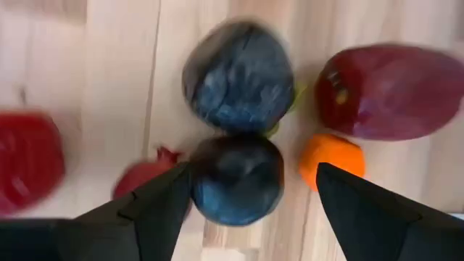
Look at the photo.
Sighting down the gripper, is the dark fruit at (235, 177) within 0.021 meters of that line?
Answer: Yes.
